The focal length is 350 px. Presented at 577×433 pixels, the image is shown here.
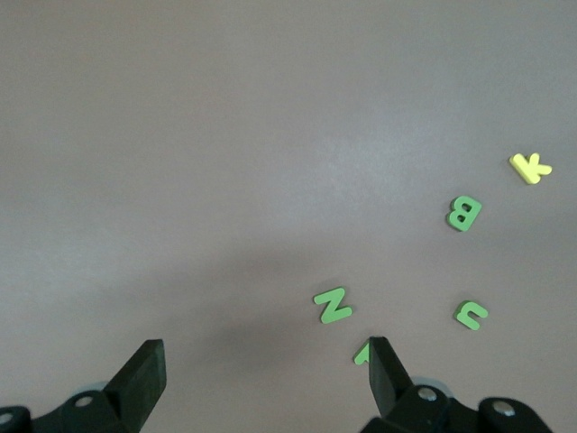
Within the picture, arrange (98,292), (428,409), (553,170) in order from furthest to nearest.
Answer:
(98,292)
(553,170)
(428,409)

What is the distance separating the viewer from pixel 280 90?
35.1cm

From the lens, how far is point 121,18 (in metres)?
0.361

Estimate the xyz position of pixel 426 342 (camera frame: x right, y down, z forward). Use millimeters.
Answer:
(136, 124, 345)

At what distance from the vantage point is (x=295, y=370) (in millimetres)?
354

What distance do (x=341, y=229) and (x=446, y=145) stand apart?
0.132 m

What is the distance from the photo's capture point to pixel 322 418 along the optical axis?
35.3 centimetres

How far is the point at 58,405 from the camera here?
371mm

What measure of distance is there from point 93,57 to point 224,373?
1.177ft

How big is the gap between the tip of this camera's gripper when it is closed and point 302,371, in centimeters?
21.4

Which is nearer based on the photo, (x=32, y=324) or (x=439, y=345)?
(x=439, y=345)

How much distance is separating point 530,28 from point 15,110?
53.2 centimetres

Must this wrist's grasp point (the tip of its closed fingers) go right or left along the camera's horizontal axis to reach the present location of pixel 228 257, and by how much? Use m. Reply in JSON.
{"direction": "left", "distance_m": 0.052}

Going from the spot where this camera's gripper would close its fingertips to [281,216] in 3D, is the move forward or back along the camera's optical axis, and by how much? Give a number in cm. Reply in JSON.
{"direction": "forward", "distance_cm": 18.9}

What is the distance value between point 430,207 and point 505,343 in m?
0.152

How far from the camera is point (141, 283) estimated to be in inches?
14.32

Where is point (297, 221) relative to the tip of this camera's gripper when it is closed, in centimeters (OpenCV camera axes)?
(1.9, -5.6, 18.8)

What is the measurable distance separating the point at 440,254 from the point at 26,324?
441 mm

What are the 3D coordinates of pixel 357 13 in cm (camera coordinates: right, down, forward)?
(6.7, -20.3, 34.5)

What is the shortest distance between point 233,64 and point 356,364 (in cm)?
32.8

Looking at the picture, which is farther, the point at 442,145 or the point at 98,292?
the point at 98,292

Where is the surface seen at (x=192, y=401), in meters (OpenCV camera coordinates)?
(-0.102, 0.192, 0.362)

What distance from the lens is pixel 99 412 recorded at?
9.8 centimetres

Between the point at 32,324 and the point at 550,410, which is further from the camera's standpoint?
the point at 32,324

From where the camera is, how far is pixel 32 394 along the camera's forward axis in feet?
1.224

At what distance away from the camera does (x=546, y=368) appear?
33.7cm

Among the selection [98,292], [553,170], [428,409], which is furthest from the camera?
[98,292]
